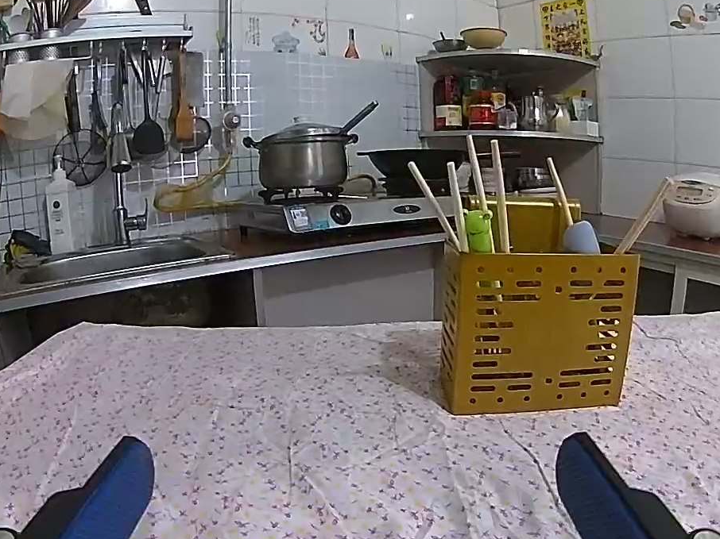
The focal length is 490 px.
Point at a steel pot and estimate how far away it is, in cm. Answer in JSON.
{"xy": [305, 154], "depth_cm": 121.6}
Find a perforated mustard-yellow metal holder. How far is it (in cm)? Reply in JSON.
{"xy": [535, 333], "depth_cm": 35.5}
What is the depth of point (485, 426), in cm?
35.0
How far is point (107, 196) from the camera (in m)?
1.29
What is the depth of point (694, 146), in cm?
138.5
